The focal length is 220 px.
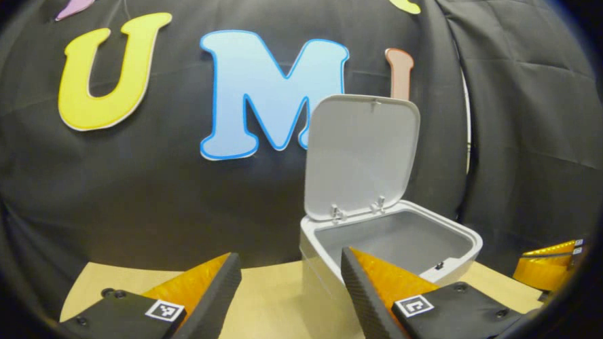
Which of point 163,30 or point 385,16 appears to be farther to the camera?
point 385,16

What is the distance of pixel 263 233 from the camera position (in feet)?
1.706

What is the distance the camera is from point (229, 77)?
414 millimetres

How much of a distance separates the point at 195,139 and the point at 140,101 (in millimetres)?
169

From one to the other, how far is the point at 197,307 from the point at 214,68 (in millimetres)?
479

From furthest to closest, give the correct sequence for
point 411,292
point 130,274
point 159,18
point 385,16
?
1. point 385,16
2. point 130,274
3. point 159,18
4. point 411,292

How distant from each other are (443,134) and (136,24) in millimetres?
1020

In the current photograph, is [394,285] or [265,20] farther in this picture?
[265,20]

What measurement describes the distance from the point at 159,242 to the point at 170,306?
19.77 inches

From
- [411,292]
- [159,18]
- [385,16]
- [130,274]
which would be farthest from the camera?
[385,16]

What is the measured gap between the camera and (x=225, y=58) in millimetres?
401

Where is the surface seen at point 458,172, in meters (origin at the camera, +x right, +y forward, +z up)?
(0.638, 0.720, -0.021)

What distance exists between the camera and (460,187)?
73.2cm

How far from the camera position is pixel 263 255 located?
53.8 cm

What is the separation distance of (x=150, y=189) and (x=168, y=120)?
0.594 feet

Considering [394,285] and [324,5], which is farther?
[324,5]

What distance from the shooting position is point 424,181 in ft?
2.156

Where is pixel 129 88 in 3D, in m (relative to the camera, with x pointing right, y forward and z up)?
(-0.378, 0.337, 0.200)

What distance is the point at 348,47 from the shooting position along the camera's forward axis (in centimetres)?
49.4

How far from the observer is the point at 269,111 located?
1.499 ft

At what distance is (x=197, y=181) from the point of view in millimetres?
436

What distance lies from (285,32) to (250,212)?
0.504 meters

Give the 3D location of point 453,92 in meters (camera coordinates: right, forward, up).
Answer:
(0.604, 0.652, 0.332)
